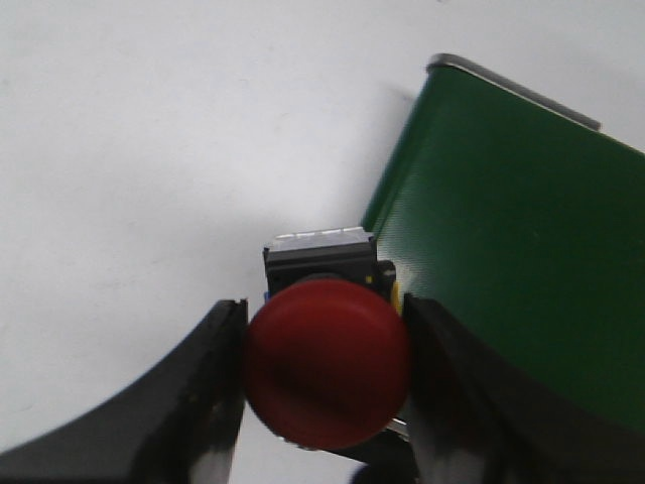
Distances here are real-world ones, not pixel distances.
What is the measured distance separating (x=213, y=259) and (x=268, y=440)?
0.105 m

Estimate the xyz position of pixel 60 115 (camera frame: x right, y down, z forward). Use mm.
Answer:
(-145, -57, 275)

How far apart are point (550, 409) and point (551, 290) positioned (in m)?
0.162

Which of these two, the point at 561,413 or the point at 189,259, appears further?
the point at 189,259

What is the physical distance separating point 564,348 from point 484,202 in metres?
0.073

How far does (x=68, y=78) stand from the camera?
0.276 metres

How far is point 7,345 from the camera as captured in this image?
0.268 metres

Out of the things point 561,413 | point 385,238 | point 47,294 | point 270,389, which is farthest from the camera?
point 47,294

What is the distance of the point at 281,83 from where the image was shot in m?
0.286

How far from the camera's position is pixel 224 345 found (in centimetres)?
9.9

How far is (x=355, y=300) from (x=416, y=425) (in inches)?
1.20

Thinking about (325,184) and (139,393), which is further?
(325,184)

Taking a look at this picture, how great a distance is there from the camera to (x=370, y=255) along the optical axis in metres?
0.133

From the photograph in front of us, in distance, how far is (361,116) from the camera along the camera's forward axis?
0.289 m

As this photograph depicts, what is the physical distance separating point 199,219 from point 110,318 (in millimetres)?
72

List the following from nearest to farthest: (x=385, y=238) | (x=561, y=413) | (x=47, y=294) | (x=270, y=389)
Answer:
(x=561, y=413) < (x=270, y=389) < (x=385, y=238) < (x=47, y=294)

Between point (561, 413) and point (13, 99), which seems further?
point (13, 99)

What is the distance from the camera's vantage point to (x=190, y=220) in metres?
0.279

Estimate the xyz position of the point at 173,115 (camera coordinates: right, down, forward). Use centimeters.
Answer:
(-8.4, -5.9, 28.0)

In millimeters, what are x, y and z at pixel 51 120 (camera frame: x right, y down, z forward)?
(-149, -55, 274)

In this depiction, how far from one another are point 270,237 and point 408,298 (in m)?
0.172

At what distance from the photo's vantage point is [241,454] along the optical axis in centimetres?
27.6

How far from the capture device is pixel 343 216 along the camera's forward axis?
0.286 m
